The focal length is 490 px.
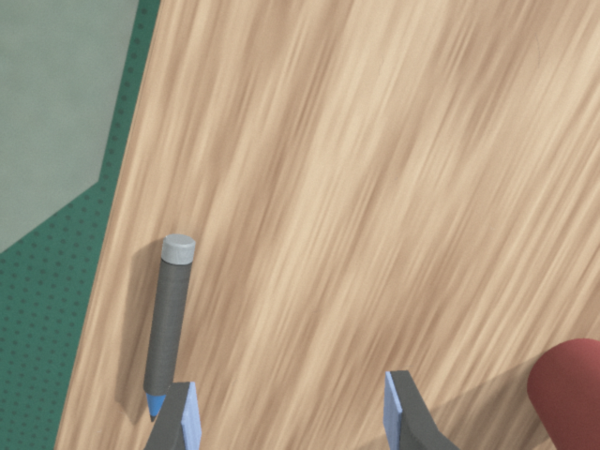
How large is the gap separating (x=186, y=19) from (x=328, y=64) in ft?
0.216

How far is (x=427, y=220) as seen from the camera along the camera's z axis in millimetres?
254

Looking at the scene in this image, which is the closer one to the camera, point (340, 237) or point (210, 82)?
point (210, 82)

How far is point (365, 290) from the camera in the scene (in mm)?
264

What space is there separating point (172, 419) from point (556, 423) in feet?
0.694

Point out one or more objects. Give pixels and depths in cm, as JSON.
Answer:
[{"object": "marker", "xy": [167, 318], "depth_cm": 24.5}]

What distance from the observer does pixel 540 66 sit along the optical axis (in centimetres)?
23.2

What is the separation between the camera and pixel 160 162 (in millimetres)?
235

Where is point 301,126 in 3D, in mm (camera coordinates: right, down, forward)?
(1, -47, 234)

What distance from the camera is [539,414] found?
0.276 meters

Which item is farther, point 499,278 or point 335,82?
point 499,278

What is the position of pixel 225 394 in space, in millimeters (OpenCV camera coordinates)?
(-42, 96, 280)

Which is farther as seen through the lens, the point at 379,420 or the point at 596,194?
the point at 379,420

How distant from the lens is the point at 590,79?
23.5 centimetres

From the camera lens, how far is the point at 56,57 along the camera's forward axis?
2.325 ft

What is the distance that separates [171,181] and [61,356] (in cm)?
123.7

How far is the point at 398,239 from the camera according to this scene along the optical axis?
0.256 meters

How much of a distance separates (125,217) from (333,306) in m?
0.117
